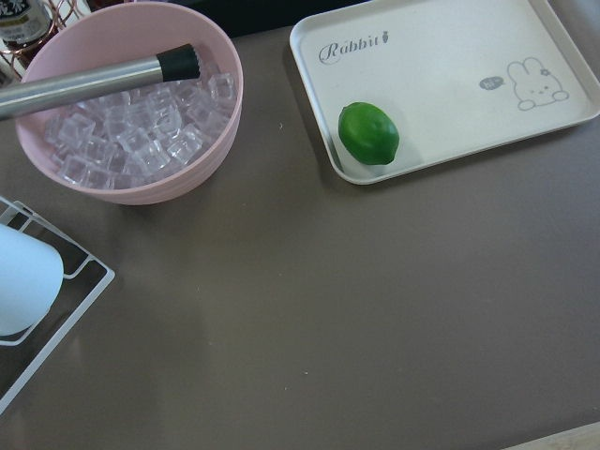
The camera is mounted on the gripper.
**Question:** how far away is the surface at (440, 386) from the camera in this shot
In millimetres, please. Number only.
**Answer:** 378

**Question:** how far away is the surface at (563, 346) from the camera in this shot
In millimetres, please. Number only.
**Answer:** 390

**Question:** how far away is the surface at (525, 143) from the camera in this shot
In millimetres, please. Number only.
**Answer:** 464

